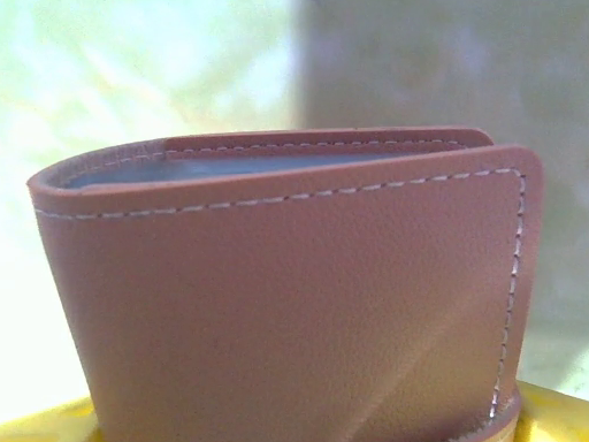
Distance of the card holder at pixel (289, 321) relative to the spot at pixel (505, 115)?
(A) 0.068 meters (B) 0.142 meters (C) 0.033 meters
A
Find the distance between the spot at pixel (464, 350) and the spot at pixel (9, 113).
(A) 0.101 meters (B) 0.161 meters
A
Estimate the real-world distance between the spot at pixel (174, 169) and the spot at pixel (25, 153).
(A) 0.371 meters (B) 0.091 meters (C) 0.045 meters (D) 0.184 meters
C
i need the depth for the spot at pixel (356, 147)
(A) 0.037 meters (B) 0.163 meters (C) 0.078 meters (D) 0.018 meters
C
Range to the card holder at pixel (289, 321)?
(A) 0.258 meters (B) 0.544 meters (C) 0.058 meters (D) 0.122 meters
C
Estimate the distance from the camera to the spot at pixel (464, 350).
(A) 0.039 meters (B) 0.064 meters (C) 0.104 meters
B
between the spot at pixel (25, 153) and the spot at pixel (174, 169) which is further from camera
(A) the spot at pixel (25, 153) (B) the spot at pixel (174, 169)
A
